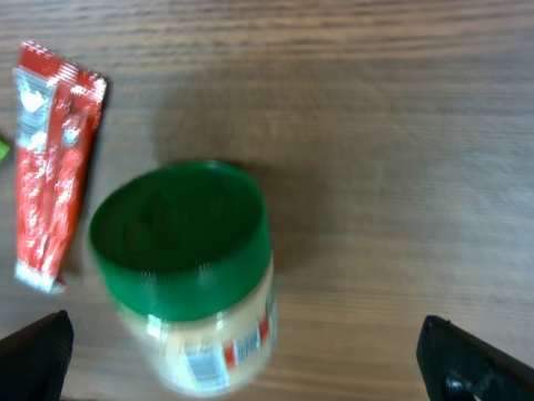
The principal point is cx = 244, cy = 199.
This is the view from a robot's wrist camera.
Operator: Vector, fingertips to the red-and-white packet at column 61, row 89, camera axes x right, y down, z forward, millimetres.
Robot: -73, -79, 48
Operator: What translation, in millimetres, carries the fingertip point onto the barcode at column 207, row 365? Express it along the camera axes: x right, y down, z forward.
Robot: -14, 27, 39
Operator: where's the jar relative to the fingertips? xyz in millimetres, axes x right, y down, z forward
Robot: -22, -22, 27
